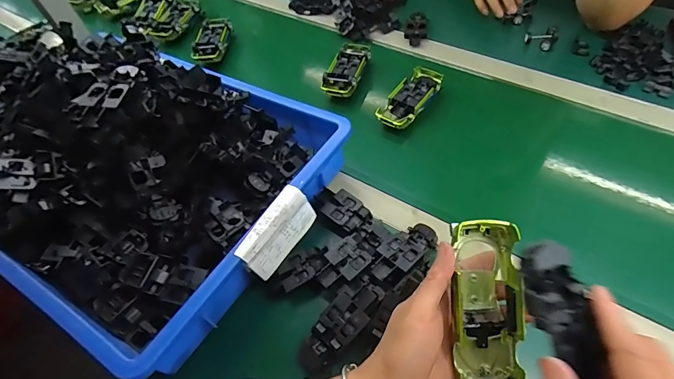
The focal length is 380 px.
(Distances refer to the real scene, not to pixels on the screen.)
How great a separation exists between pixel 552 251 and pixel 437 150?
0.603 metres

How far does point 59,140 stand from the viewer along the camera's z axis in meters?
0.487

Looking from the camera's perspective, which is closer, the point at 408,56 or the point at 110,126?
the point at 110,126

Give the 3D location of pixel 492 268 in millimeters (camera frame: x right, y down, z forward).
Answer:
(132, 67, 311)

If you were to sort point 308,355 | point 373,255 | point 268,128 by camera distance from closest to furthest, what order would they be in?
point 308,355 < point 373,255 < point 268,128

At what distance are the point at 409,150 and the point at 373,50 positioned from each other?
21.9cm

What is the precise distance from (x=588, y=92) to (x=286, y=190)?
0.502 metres

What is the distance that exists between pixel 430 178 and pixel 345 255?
0.457 m

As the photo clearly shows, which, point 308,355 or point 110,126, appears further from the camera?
point 110,126

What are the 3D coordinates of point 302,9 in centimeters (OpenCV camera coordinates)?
(-7.0, -39.1, 86.3)

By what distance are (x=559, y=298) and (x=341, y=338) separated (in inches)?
8.81

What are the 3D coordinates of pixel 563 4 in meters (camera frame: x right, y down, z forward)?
(0.441, -0.359, 0.718)

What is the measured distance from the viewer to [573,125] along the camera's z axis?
0.761 meters

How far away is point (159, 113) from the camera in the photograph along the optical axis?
486 millimetres

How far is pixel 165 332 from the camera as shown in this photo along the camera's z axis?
360mm

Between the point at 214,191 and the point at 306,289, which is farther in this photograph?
the point at 214,191

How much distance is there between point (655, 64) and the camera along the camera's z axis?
581mm

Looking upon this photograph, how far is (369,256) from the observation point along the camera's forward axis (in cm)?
43.3

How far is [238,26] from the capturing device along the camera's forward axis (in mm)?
1093

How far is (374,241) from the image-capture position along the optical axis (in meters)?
0.447

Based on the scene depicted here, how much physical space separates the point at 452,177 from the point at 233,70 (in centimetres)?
68.9

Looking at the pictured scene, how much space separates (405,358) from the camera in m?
0.261

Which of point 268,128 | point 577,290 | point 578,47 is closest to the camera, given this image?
point 577,290
